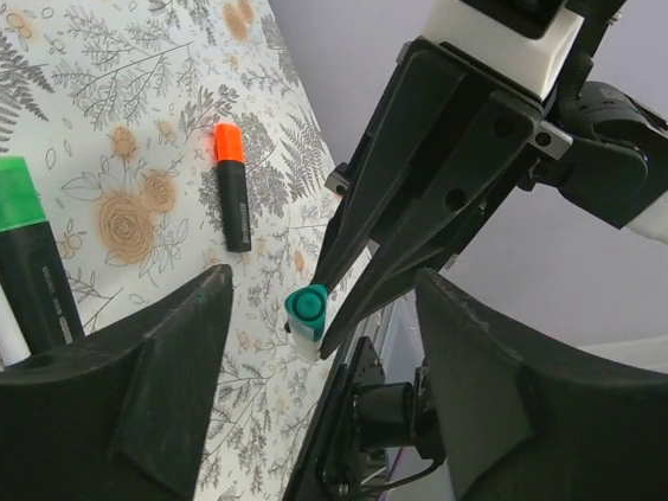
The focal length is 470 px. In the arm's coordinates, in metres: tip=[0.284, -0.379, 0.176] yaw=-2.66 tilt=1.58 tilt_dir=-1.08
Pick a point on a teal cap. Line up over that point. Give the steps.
Teal cap: pixel (306, 307)
Spot straight below the gripper: (15, 363)
Gap right in the image ≈ -0.011 m (measured parallel to the ground, though from here the point appears right of the landing spot)
Gap up in the image ≈ -0.017 m (measured parallel to the ground, though from here the point appears above the landing spot)
Image right, in the arm's axes = (cos(yaw), sin(yaw)) = (cos(-2.66), sin(-2.66)) = (-0.886, -0.463)
Image up, in the arm's axes = (-sin(yaw), cos(yaw)) = (0.463, -0.886)
Move = gap right × image right + gap up × image up = -0.011 × (-0.886, -0.463) + (-0.017) × (0.463, -0.886) = (0.002, 0.020) m
New position = tip + move = (0.284, -0.379) + (0.002, 0.020) = (0.286, -0.359) m
Distance to move = √(0.002² + 0.020²) = 0.02010 m
Lined up before the move (within 0.02 m)? 0.02010 ≥ 0.02, so no
